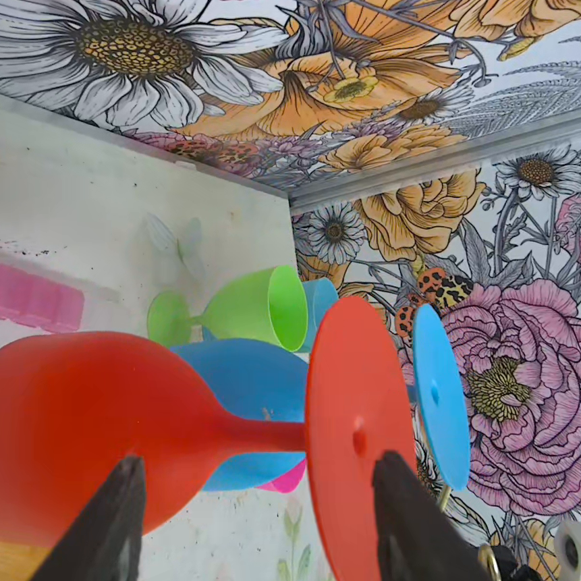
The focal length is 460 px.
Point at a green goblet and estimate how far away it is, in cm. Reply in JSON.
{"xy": [258, 307], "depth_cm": 44.6}
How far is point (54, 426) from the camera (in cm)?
16.2
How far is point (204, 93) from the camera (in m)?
0.501
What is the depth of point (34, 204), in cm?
43.2
